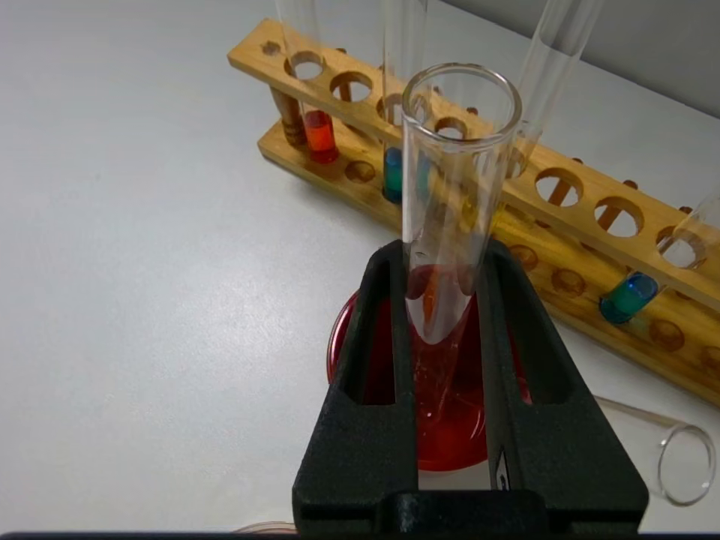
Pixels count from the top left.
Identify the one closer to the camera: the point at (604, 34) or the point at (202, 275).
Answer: The point at (202, 275).
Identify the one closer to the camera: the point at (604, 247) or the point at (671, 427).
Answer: The point at (604, 247).
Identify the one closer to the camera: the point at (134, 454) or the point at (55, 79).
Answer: The point at (134, 454).
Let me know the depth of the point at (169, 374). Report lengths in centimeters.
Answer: 27.9 cm.
